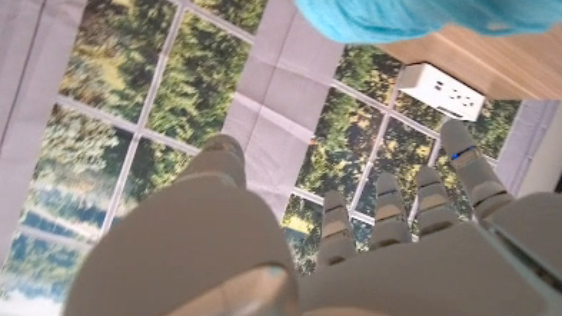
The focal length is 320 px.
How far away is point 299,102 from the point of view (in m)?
0.580

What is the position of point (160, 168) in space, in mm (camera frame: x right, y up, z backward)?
(-193, -16, -560)

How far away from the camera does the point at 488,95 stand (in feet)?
1.761

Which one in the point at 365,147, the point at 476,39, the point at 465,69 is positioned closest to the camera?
the point at 476,39

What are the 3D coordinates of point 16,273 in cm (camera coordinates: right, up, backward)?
(-40.7, -16.8, -55.9)

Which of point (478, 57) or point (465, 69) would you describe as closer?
point (478, 57)

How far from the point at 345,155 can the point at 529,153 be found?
41.8 cm

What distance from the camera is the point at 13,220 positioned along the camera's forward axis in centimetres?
54.9

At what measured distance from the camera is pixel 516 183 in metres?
0.632

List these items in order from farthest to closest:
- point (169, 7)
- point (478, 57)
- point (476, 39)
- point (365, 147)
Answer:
1. point (365, 147)
2. point (169, 7)
3. point (478, 57)
4. point (476, 39)

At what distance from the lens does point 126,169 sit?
55.4 cm

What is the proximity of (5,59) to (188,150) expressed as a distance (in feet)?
0.870

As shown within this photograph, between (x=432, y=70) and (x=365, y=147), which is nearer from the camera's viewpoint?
(x=432, y=70)

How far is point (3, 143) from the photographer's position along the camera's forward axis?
0.531m

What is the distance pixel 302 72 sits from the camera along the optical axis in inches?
22.64

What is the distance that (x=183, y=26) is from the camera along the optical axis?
0.537 meters

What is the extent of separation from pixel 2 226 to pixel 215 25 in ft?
1.419

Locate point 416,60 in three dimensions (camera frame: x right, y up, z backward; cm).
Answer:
(24.4, 16.0, -54.2)

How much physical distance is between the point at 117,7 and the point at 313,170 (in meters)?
0.387

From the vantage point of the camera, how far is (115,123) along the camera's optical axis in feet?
1.778

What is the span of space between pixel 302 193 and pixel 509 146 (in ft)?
1.493

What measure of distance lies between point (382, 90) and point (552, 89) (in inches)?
10.76
